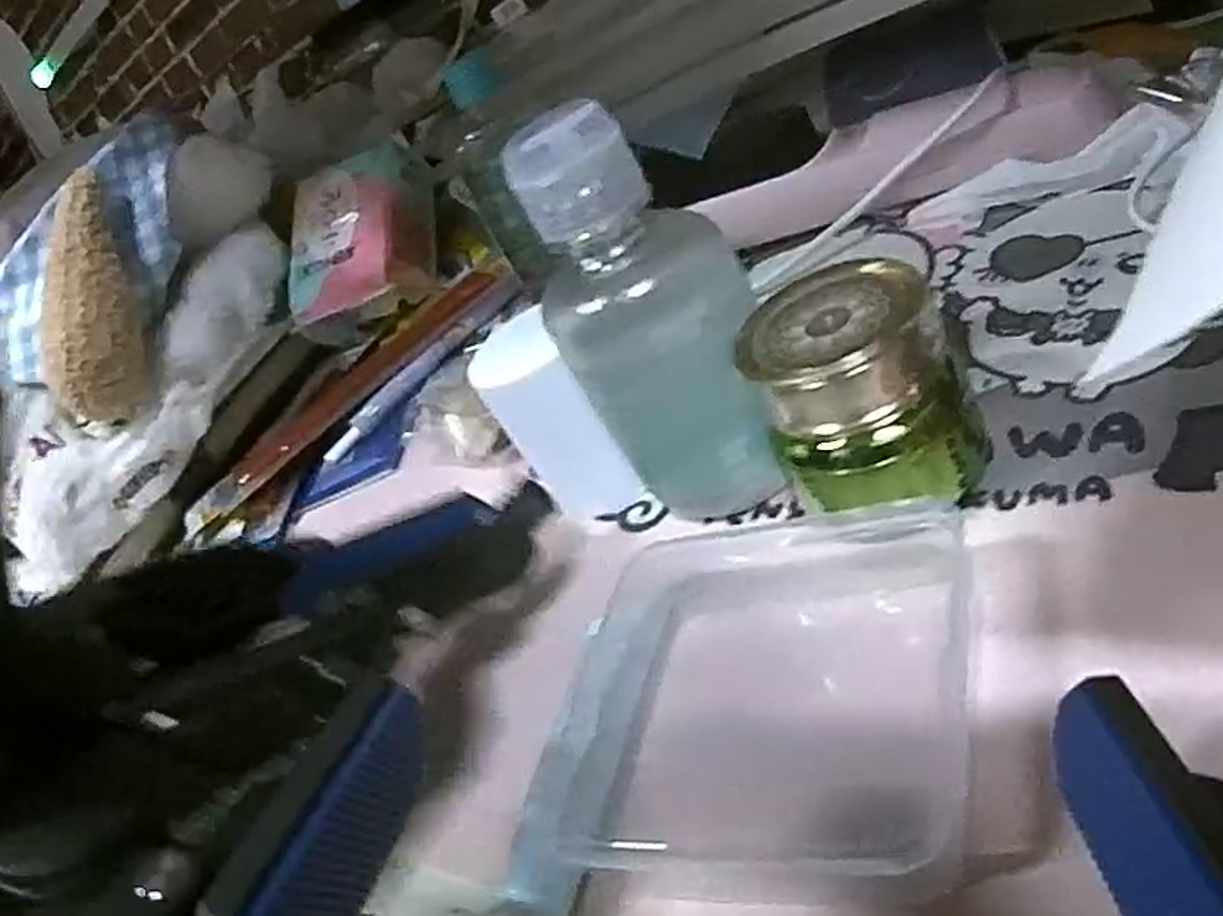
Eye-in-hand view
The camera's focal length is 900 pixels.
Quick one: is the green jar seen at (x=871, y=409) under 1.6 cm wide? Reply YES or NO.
NO
